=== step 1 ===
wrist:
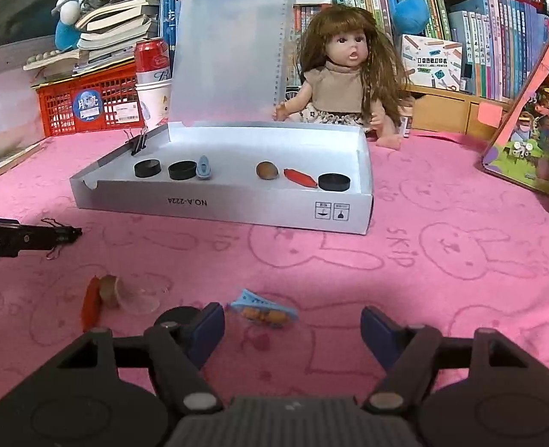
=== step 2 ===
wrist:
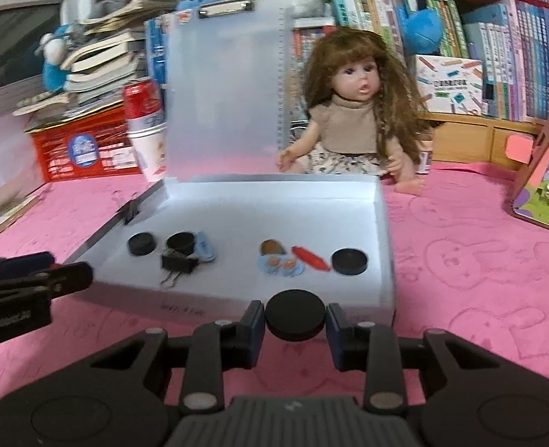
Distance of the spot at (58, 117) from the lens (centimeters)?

59.1 cm

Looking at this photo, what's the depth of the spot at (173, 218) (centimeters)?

39.3 cm

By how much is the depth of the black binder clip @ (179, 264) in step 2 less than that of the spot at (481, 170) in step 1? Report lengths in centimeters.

9.9 cm

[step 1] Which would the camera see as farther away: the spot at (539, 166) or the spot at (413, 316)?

the spot at (539, 166)

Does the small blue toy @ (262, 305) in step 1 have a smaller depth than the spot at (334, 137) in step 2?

yes

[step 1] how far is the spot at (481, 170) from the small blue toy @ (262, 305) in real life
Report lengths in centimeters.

39.4 cm

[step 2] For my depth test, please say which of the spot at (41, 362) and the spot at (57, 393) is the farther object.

the spot at (41, 362)

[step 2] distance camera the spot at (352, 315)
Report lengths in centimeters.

19.5 cm

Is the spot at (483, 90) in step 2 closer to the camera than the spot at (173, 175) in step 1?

no

